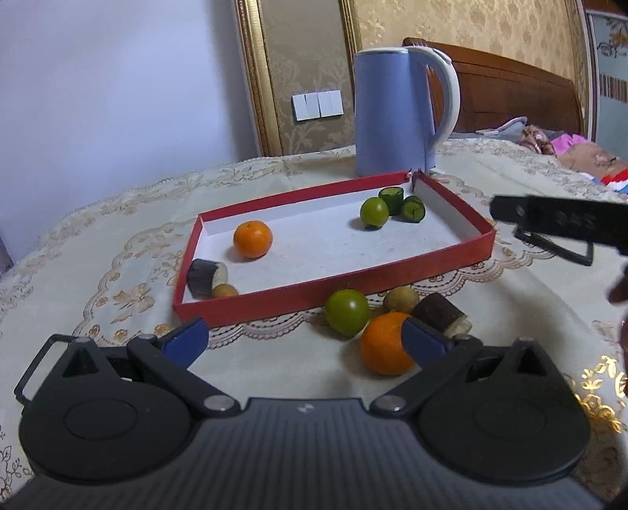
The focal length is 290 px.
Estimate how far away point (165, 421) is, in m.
0.05
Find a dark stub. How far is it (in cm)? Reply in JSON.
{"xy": [439, 316], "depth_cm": 18.2}
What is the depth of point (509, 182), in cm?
42.7
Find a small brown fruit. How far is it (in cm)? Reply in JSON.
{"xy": [224, 291], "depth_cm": 24.6}
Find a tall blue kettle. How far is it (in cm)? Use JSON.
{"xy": [392, 114], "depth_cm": 41.4}
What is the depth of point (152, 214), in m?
0.51
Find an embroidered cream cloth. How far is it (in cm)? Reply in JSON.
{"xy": [98, 274], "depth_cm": 34.9}
